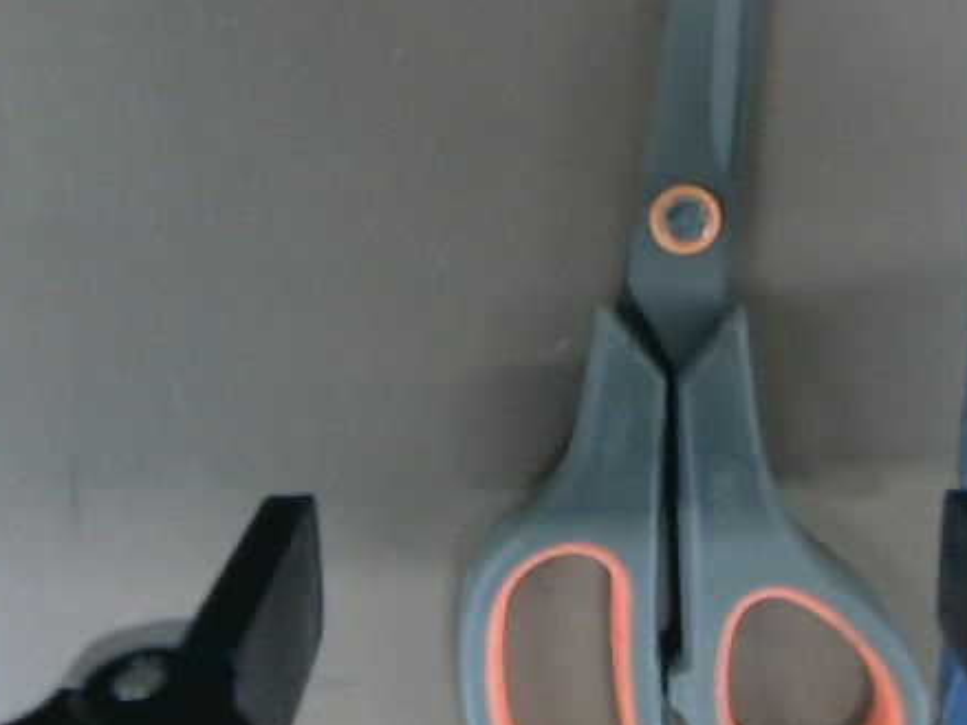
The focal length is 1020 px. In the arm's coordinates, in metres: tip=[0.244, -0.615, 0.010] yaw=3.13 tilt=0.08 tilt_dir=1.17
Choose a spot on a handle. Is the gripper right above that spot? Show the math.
Handle: pixel (593, 512)
Spot straight below the gripper: (620, 569)
Gap right in the picture ≈ -0.004 m
Gap up in the picture ≈ 0.010 m
Picture right, in the arm's axes = (cos(yaw), sin(yaw)) = (cos(3.13), sin(3.13)) = (-1.000, 0.012)
Picture up, in the arm's axes = (-sin(yaw), cos(yaw)) = (-0.012, -1.000)
Move = gap right × picture right + gap up × picture up = -0.004 × (-1.000, 0.012) + 0.010 × (-0.012, -1.000) = (0.004, -0.010) m
Goal = tip + move = (0.244, -0.615) + (0.004, -0.010) = (0.248, -0.625) m
Length of the move = √(0.004² + (-0.010)²) = 0.011 m
Lined up (within 0.02 m)? 0.011 < 0.02, so yes
